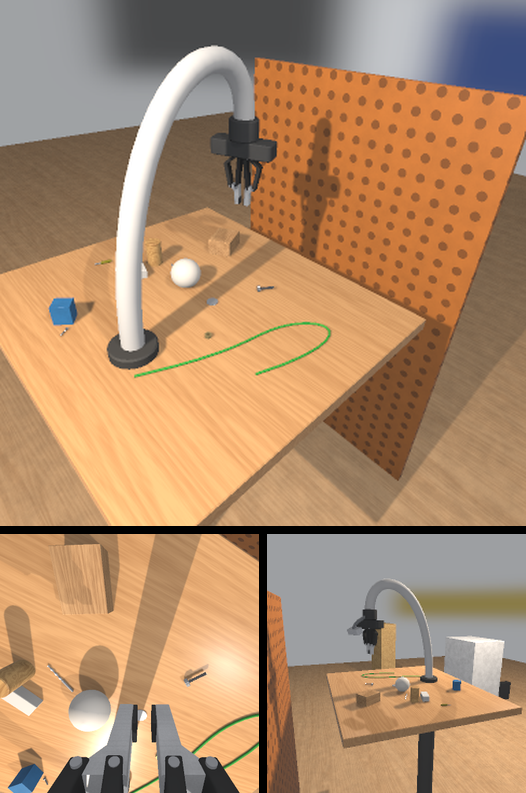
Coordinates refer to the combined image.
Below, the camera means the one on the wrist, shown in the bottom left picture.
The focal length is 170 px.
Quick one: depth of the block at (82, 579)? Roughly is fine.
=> That's 21 cm.
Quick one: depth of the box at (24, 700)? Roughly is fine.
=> That's 31 cm.
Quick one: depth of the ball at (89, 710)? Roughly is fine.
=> That's 26 cm.
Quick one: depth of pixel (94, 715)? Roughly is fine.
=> That's 26 cm.
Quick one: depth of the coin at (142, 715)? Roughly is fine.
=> That's 32 cm.
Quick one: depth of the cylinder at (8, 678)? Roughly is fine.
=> That's 26 cm.
